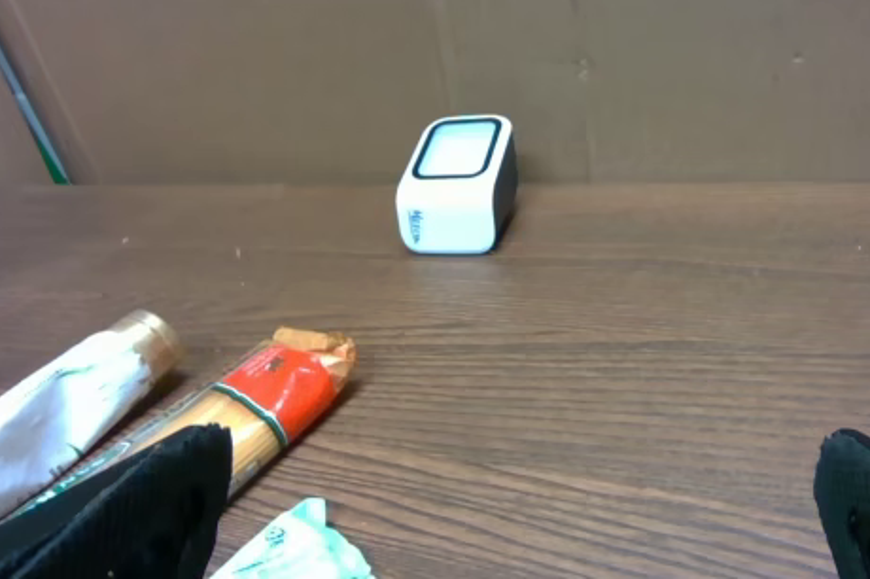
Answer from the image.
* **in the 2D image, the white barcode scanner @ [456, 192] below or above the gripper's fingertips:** above
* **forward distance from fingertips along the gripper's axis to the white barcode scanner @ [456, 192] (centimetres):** 41.6
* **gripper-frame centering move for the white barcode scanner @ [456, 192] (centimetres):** left: 5.7, then down: 11.1
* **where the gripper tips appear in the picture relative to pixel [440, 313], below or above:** below
